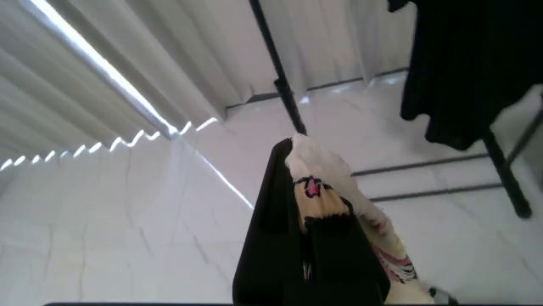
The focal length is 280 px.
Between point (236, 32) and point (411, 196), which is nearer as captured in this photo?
point (411, 196)

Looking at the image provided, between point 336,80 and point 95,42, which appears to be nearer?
point 95,42

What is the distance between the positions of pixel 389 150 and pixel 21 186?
2.727 metres

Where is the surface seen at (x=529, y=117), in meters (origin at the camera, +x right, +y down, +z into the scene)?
(1.132, -0.165, 1.185)

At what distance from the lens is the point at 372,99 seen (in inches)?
59.93

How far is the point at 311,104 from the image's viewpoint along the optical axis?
5.408ft

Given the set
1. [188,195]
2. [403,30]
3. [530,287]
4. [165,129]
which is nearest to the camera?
[530,287]

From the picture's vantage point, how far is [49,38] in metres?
1.318

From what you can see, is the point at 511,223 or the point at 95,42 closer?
the point at 511,223

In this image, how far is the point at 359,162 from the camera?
53.37 inches

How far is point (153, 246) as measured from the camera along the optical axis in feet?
4.905

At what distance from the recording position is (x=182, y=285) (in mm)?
1321

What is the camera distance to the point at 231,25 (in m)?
1.410

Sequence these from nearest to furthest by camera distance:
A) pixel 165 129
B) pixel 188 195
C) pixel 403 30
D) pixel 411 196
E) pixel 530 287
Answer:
1. pixel 530 287
2. pixel 411 196
3. pixel 403 30
4. pixel 188 195
5. pixel 165 129

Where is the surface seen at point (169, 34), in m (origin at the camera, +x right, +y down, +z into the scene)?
(-0.504, -0.606, 1.367)

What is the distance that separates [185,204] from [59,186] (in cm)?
117.3

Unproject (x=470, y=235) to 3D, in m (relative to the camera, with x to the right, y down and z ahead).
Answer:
(0.773, 0.307, 1.046)

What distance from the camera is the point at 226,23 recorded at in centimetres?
139.8

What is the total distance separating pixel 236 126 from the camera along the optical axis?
5.803 ft

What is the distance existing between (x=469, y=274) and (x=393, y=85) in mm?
986

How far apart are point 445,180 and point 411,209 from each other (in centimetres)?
19.4

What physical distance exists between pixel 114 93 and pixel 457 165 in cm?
184.2

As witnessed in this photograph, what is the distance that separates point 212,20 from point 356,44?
0.742 meters
